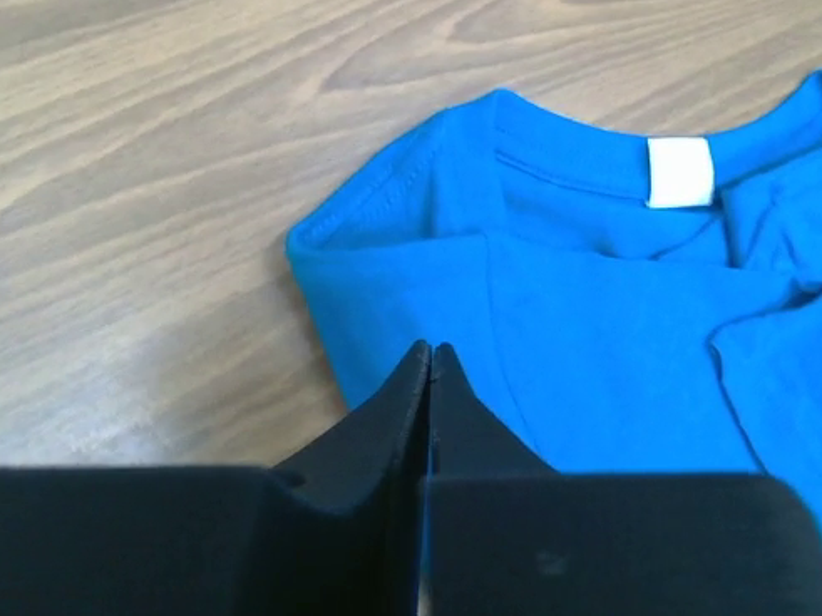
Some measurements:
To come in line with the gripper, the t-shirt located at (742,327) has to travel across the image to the left.
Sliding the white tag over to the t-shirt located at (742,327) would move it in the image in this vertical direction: down.
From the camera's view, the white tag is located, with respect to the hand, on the right.
